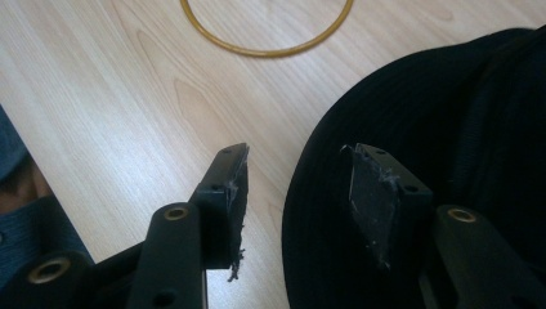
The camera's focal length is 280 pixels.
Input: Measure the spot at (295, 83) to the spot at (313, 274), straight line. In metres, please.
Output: I'd say 0.148 metres.
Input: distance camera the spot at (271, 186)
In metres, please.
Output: I'd say 0.215 metres.
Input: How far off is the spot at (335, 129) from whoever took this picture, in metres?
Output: Looks like 0.214 metres.
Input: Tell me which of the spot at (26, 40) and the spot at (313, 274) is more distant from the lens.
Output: The spot at (26, 40) lies farther out.
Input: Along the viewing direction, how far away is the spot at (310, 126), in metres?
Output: Roughly 0.225 metres from the viewpoint.
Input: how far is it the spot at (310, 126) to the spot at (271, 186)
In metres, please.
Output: It's about 0.057 metres.
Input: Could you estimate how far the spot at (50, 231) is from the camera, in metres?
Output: It's 0.225 metres away.
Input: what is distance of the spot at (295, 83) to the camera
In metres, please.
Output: It's about 0.233 metres away.
